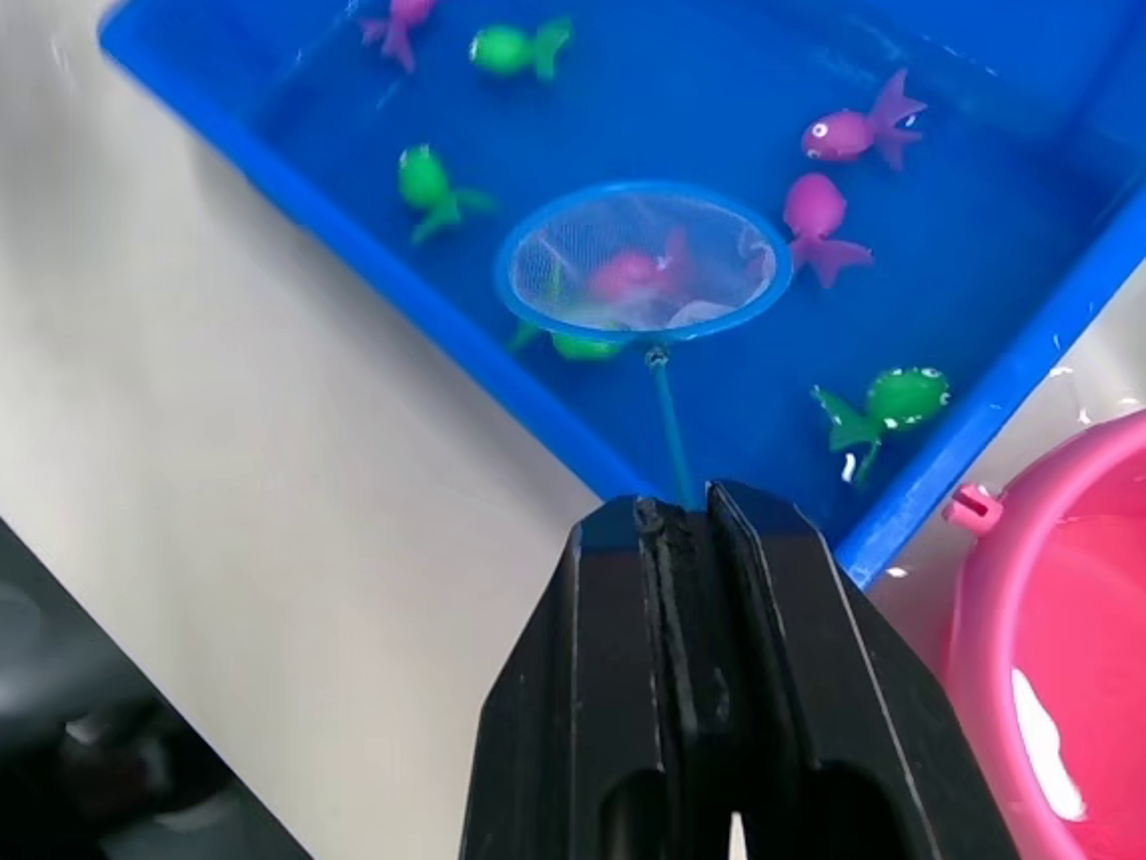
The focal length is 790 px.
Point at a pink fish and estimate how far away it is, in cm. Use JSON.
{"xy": [844, 133], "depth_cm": 25.0}
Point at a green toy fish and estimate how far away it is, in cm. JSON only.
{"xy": [906, 397], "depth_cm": 22.3}
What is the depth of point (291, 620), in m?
0.269
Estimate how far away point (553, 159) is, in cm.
27.6
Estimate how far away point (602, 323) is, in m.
0.203
